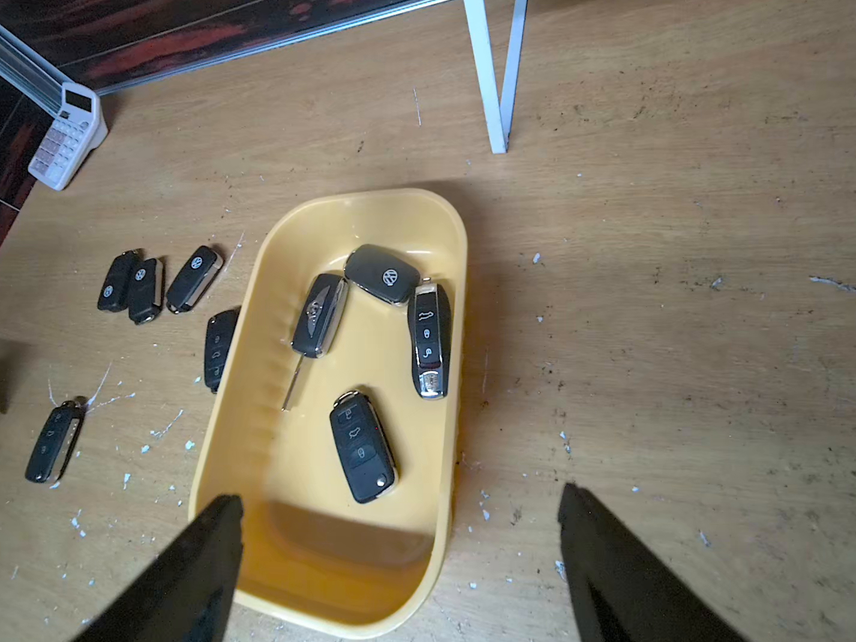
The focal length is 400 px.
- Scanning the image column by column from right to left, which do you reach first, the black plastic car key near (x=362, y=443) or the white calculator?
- the black plastic car key
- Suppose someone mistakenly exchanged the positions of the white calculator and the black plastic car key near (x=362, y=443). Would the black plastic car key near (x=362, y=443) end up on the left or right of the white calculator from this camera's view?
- left
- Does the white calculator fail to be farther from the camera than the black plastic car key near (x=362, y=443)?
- no
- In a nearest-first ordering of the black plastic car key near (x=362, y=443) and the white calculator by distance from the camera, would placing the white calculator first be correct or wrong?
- wrong
